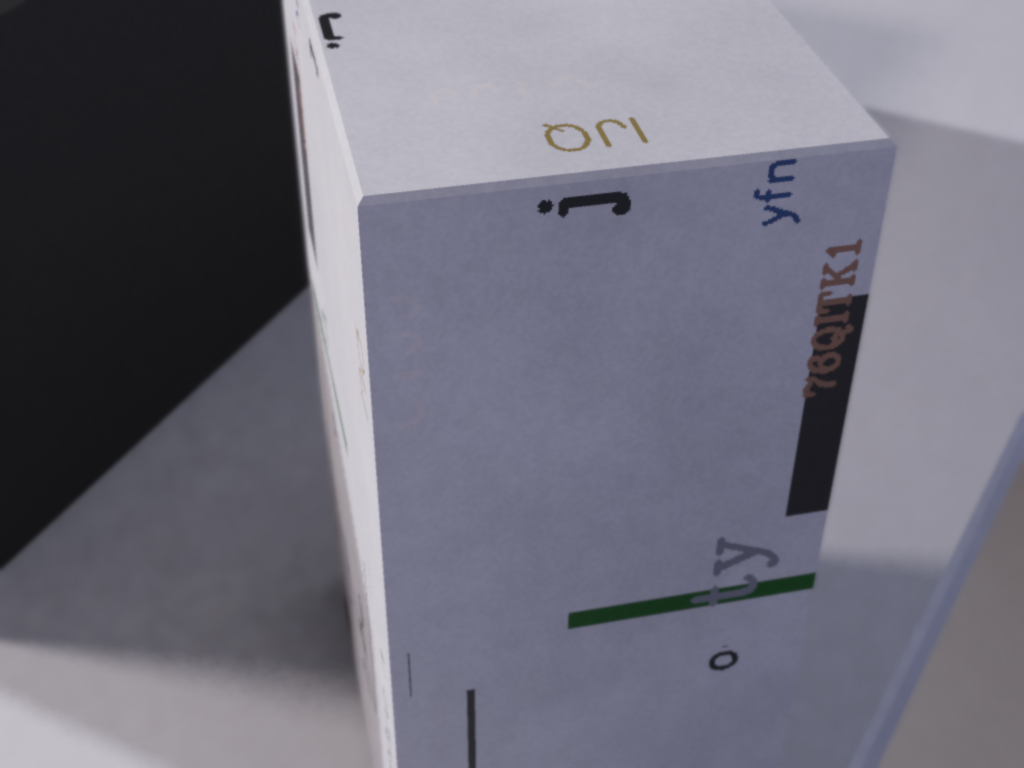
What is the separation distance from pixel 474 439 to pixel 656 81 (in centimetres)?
5.0

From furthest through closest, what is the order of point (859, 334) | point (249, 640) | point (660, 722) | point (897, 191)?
point (897, 191) → point (249, 640) → point (660, 722) → point (859, 334)

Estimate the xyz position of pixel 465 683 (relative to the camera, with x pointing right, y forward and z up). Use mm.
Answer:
(-7, 213, -44)

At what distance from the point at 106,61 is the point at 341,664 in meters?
0.14

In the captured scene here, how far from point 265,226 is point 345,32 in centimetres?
20.5

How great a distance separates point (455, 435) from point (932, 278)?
0.922ft

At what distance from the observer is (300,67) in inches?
8.86

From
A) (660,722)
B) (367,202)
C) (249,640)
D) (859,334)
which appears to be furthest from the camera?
(249,640)

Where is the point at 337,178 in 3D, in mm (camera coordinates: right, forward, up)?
(-22, 182, 26)

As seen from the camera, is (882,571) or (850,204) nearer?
(850,204)

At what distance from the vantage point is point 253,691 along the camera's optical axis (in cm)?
30.7

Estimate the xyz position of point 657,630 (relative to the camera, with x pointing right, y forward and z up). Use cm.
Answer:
(2.1, 21.5, -3.6)

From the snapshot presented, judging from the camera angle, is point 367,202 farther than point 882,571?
No

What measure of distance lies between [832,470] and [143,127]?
19.7 centimetres

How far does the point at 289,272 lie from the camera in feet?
1.35

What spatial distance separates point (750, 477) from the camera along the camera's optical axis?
0.20m

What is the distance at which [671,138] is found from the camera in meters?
0.17

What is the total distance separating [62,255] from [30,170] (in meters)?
0.02

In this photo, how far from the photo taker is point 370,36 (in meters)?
0.19

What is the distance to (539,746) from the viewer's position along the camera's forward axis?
22.6 centimetres

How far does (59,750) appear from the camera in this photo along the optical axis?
0.969 ft

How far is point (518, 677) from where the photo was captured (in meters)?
0.21
